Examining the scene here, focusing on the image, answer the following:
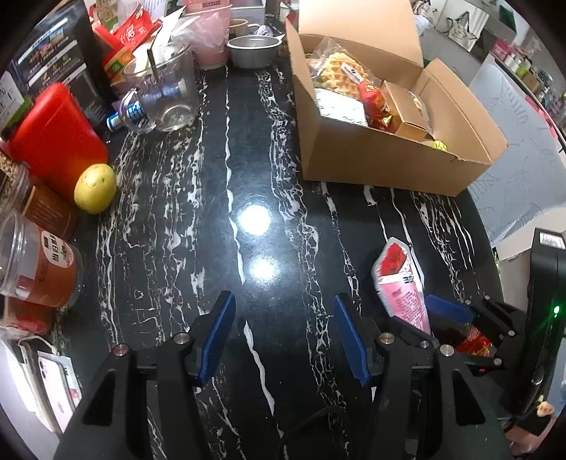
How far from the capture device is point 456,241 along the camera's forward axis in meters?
0.213

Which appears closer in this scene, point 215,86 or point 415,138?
point 415,138

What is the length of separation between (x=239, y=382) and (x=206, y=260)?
113mm

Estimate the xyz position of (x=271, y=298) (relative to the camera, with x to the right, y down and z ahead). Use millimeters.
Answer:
(-9, 50, 180)

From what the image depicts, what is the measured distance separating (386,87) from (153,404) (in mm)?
470

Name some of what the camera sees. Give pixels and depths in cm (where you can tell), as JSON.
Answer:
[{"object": "red packet", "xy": [377, 103], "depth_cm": 20.7}, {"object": "waffle pack", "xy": [340, 71], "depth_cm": 21.1}, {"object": "metal bowl", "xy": [253, 50]}, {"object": "dark bag", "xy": [60, 57]}, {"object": "red container", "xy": [57, 138]}, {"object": "yellow lemon", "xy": [96, 188]}]

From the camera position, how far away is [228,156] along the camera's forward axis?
0.226 meters

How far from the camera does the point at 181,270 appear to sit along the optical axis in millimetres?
181

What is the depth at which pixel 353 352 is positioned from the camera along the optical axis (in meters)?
0.077

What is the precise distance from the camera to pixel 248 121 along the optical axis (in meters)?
0.248

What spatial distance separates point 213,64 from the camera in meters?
0.287

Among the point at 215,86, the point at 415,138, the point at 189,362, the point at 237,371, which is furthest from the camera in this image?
the point at 215,86

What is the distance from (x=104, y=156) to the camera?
204 mm

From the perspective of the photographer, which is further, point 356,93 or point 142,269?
point 356,93

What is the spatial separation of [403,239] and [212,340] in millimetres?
208

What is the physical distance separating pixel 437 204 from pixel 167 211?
322mm

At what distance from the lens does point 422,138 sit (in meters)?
0.220

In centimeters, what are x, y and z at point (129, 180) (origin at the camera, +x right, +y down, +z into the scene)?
(-18.4, -7.1, 20.9)
